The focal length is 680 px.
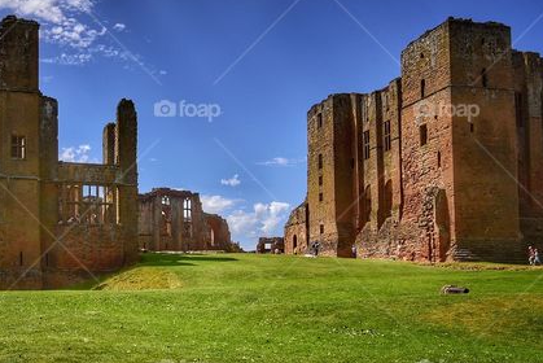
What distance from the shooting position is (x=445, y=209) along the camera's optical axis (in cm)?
4367

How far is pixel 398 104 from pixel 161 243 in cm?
2822

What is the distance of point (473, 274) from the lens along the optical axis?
102 feet

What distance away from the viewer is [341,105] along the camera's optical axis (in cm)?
6098

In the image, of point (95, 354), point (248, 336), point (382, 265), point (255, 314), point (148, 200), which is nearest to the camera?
point (95, 354)

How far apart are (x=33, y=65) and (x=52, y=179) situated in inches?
292

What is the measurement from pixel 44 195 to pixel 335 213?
87.4 ft

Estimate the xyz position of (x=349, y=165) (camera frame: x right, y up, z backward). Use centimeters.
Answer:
(648, 148, -6075)

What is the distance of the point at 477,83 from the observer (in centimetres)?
4370

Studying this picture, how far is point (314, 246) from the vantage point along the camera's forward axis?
6113cm

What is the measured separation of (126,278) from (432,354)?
25.7 meters

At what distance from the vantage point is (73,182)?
1680 inches

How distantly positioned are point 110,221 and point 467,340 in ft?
101

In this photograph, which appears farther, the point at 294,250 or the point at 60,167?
the point at 294,250

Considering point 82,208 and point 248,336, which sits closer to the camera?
point 248,336

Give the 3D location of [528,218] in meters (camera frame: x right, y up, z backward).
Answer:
(16.33, -2.28, -47.76)

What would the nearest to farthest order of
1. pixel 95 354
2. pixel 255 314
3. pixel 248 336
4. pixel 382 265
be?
pixel 95 354
pixel 248 336
pixel 255 314
pixel 382 265

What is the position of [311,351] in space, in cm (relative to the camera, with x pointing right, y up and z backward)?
(76, -352, -1471)

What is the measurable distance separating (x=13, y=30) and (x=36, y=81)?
3.49 meters

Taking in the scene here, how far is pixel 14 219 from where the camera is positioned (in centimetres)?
3980

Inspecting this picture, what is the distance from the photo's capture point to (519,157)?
50524 mm

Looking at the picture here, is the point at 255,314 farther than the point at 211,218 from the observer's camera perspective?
No

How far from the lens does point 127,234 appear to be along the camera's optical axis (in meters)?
43.5
